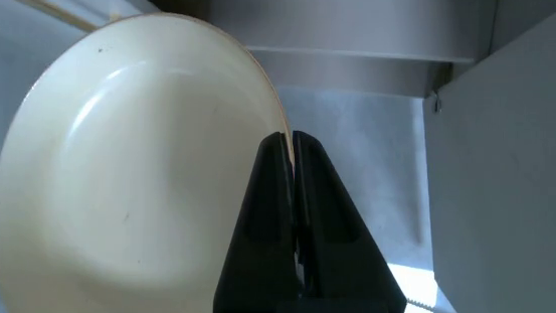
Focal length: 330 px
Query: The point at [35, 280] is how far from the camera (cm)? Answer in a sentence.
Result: The range from the camera to the point at [35, 280] is 14.4 centimeters.
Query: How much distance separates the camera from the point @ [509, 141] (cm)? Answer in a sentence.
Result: Along the camera's viewing axis, the point @ [509, 141] is 31.9 centimeters out.
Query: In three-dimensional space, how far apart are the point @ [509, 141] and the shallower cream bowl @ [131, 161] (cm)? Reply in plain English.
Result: Straight-line distance, the point @ [509, 141] to the shallower cream bowl @ [131, 161]: 33.4 centimeters.
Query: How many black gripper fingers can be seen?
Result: There are two black gripper fingers.
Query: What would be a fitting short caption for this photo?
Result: Gripper holding a cream dish
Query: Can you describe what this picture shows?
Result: A black two-fingered gripper holds the rim of a round cream-coloured dish above a grey surface with grey panels around it.
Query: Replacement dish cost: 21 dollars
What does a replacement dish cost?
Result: 21 dollars
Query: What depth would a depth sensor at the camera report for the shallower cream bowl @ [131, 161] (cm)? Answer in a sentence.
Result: Relative to the camera, the shallower cream bowl @ [131, 161] sits at a depth of 16.5 centimeters.
